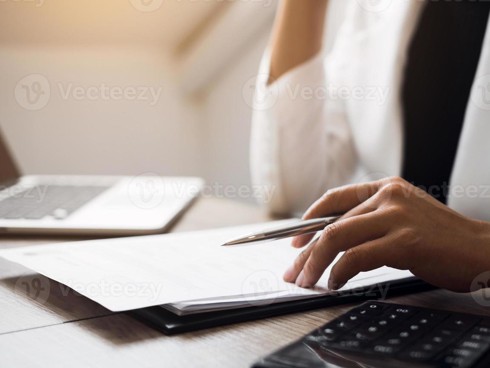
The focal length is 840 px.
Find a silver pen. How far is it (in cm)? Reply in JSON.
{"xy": [284, 231], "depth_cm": 60.2}
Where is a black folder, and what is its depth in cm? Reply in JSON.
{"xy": [272, 309], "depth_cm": 53.5}
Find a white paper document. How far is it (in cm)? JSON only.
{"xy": [181, 270], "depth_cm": 59.5}
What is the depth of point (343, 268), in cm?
55.9
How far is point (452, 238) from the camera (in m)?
0.576
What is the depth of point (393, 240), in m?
0.563
